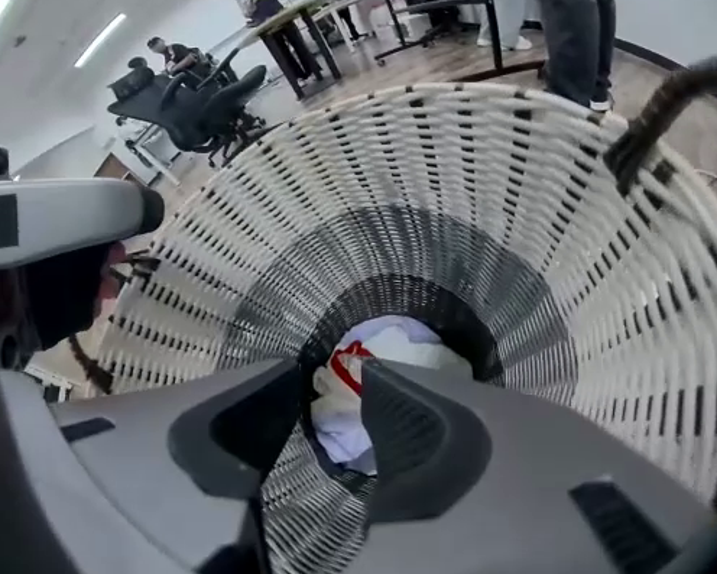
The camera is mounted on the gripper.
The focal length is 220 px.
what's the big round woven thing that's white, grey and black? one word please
basket
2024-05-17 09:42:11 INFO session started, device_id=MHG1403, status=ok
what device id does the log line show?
the device id is MHG1403
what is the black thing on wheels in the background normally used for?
it's an office chair, used for sitting on, usually at a desk.
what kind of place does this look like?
it looks like an indoor office or workspace with desks and people around.
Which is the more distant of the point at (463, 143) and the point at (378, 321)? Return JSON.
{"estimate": "point at (378, 321)"}
